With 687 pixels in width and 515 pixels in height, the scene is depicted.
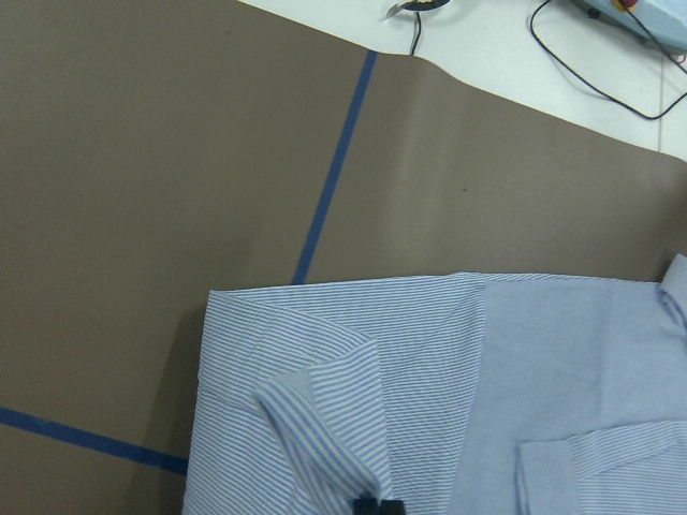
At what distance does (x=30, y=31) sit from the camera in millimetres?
425

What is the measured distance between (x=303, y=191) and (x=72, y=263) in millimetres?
187

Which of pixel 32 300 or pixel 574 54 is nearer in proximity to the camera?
pixel 32 300

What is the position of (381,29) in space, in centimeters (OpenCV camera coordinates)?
(4.8, -29.3, 63.2)

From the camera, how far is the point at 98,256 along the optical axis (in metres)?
0.38

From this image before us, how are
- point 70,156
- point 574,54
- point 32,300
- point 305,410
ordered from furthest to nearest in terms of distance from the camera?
1. point 574,54
2. point 70,156
3. point 32,300
4. point 305,410

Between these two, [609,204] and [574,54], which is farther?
[574,54]

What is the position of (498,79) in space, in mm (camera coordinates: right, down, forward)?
(200, -234, 647)

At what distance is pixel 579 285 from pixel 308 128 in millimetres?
283

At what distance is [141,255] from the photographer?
1.262 ft

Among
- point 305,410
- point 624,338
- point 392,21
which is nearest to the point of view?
point 305,410

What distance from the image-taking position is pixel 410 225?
439mm

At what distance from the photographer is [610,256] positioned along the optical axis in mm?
469

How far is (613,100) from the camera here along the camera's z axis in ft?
2.21

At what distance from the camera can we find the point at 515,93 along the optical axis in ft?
2.12

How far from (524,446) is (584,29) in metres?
0.60

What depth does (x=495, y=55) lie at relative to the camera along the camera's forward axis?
658 millimetres

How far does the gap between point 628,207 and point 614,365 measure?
0.529 ft

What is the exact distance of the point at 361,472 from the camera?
0.17m

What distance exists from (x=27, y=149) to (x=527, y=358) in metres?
0.44

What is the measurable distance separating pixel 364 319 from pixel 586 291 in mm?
210

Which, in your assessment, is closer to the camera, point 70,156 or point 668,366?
point 70,156

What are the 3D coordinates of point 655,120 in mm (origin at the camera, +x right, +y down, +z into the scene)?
(425, -191, 678)
